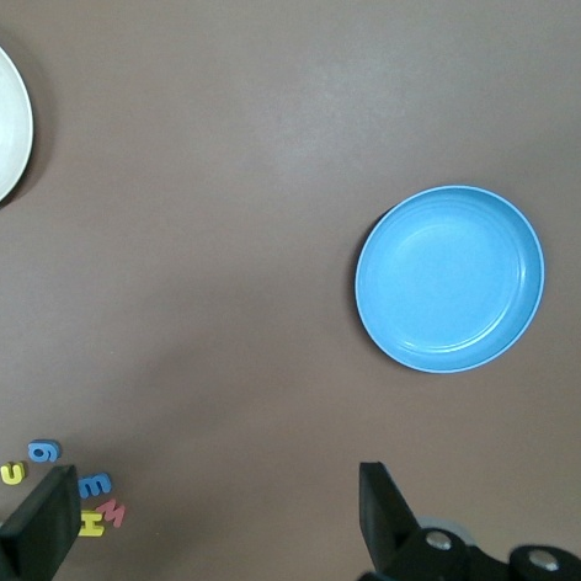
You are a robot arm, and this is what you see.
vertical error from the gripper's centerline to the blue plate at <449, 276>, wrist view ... 1.6 inches up.
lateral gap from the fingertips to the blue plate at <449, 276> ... 9.0 inches to the right.
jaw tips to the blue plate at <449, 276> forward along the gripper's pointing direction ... 14.0 inches.
